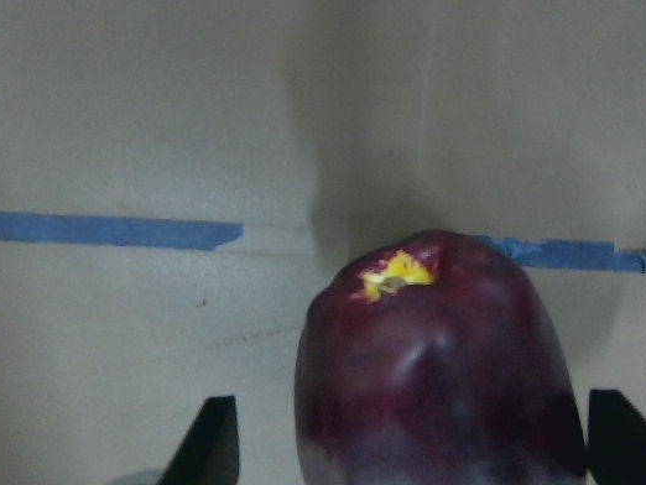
Operator: what sideways move puts the gripper in line with the maroon apple? Report lengths in mm. Just the number. Count right as positive.
Robot: +3
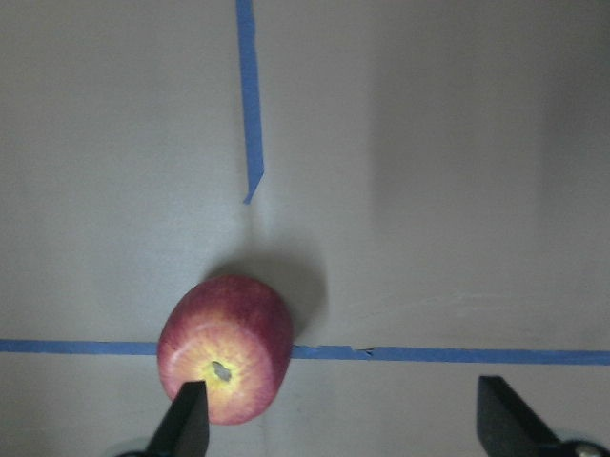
Operator: what sideways move puts the gripper in line with the red apple? Report lengths in mm. Just the number. Count right as positive.
Robot: -53
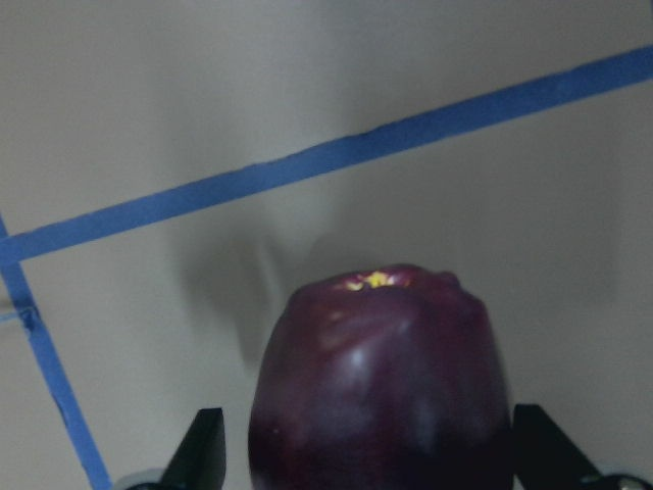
Operator: what sideways move puts the gripper in line with the maroon apple? Report lengths in mm. Just the number. Count right as positive.
Robot: +3
